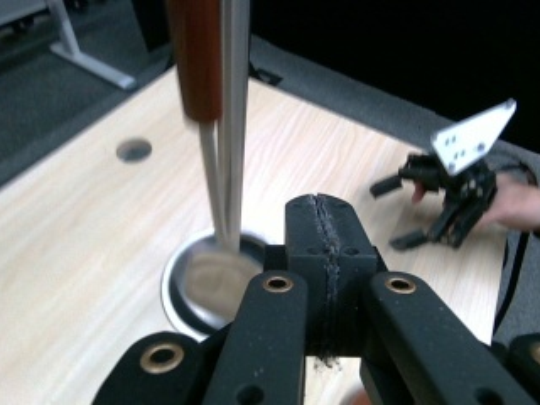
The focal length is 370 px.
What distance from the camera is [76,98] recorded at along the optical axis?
1597 millimetres

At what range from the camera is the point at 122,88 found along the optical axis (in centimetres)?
165.8

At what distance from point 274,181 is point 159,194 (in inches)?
6.13

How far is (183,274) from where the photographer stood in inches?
16.32

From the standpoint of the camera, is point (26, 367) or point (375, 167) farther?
point (375, 167)

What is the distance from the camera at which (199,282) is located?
409mm

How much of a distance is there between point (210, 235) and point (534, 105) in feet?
4.247

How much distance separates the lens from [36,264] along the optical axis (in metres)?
0.415

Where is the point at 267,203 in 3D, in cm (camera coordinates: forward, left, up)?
(49.3, 0.3, -0.1)

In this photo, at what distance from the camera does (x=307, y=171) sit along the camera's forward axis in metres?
0.535

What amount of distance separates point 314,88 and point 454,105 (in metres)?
0.627

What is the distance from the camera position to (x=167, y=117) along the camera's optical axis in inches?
22.94

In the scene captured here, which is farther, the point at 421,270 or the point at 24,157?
the point at 24,157

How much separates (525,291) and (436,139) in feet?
3.524

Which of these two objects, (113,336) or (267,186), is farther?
(267,186)

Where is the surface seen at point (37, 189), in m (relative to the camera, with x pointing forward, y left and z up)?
(0.478, 0.297, 0.016)

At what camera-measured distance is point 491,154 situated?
1.534 m
